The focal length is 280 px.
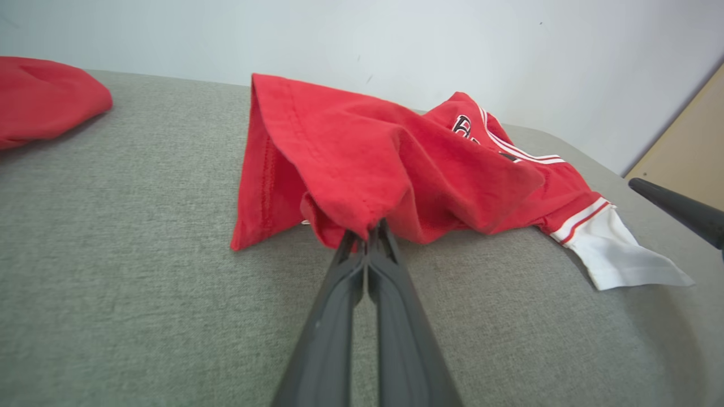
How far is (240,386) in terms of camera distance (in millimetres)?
110

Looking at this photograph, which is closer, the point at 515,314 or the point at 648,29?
the point at 515,314

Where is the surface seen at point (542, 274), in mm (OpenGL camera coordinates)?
(144, -47, -209)

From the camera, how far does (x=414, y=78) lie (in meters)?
0.583

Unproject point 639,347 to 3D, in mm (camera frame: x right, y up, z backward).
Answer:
(208, -99, -187)

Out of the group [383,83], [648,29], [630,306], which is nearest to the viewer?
[630,306]

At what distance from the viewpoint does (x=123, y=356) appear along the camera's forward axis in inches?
4.14

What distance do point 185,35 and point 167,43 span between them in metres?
0.031

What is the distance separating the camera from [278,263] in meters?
0.153

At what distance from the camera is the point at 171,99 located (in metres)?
0.256

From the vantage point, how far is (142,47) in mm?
410

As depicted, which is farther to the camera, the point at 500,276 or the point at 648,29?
the point at 648,29

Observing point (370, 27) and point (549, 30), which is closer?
point (370, 27)

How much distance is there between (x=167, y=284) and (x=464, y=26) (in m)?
0.668

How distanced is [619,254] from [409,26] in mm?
510

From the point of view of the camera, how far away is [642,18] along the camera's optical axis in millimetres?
633

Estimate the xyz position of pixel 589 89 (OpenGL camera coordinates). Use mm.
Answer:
(650, 360, -734)

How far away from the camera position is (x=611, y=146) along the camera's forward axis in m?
0.922

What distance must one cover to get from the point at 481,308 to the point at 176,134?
25.9 cm

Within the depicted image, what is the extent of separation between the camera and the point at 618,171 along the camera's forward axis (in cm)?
103.6

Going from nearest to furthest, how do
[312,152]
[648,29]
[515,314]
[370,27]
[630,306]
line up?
[312,152], [515,314], [630,306], [370,27], [648,29]

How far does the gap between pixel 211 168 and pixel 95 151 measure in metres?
0.075

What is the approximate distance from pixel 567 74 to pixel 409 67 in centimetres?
46.3
